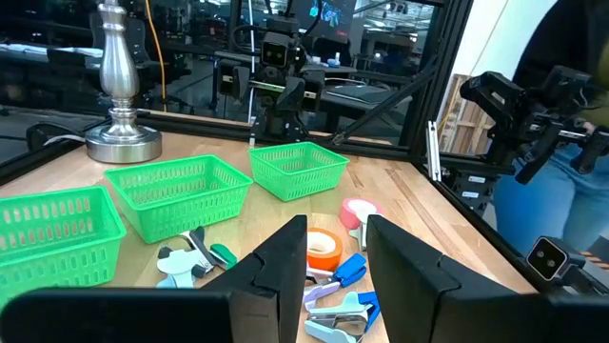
Compute the distance between the fingertips and the green tray @ (169,209). Use cm. No need to be exact. Write numbers in words.
=> Thirty centimetres.
